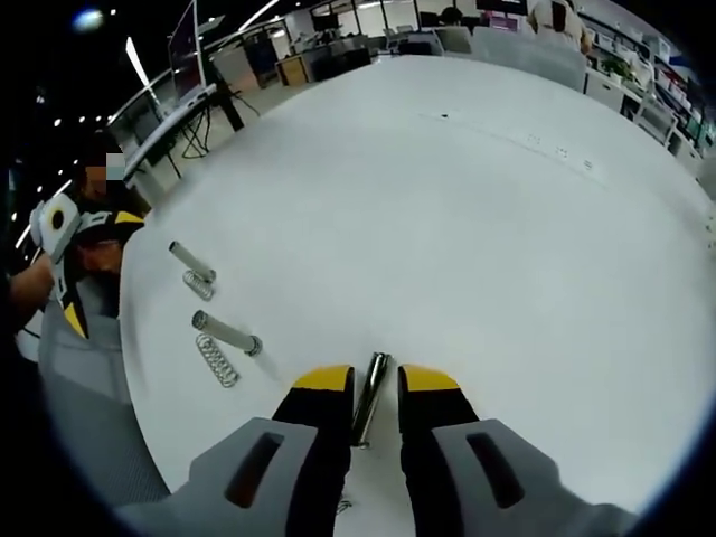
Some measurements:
the spot at (x=269, y=339) depth estimate = 160 mm
lens-to-spot at (x=548, y=271) distance = 141 mm
the spot at (x=567, y=320) / the spot at (x=387, y=425) distance = 139 mm
the spot at (x=567, y=320) depth estimate = 118 mm
distance the spot at (x=498, y=281) to the spot at (x=384, y=430) = 122 mm
relative depth the spot at (x=364, y=231) wrt the spot at (x=384, y=430) = 83 mm
